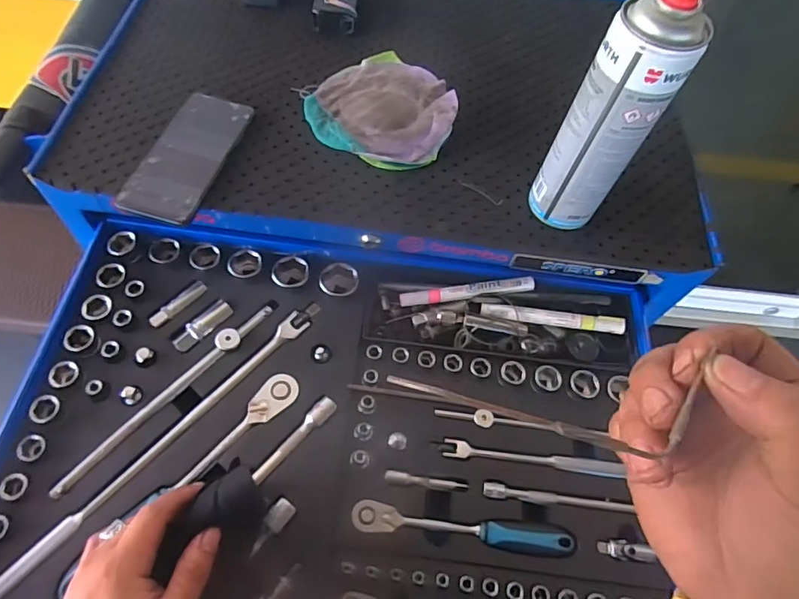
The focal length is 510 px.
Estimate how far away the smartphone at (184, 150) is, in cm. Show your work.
Opposite edges: (226, 100), (147, 217)
Physical size across the line of sight: about 14.0 cm
Size in the image = sqrt((226 - 147)^2 + (217 - 100)^2) = 141 px
Distance = focal length * physical size / size in the image = 510 * 14.0 / 141 = 50.6 cm
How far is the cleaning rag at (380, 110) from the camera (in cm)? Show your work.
Opposite edges: (302, 110), (459, 110)
Physical size across the line of sight: about 17.0 cm
Size in the image = 459 - 302 = 157 px
Distance = focal length * physical size / size in the image = 510 * 17.0 / 157 = 55.2 cm
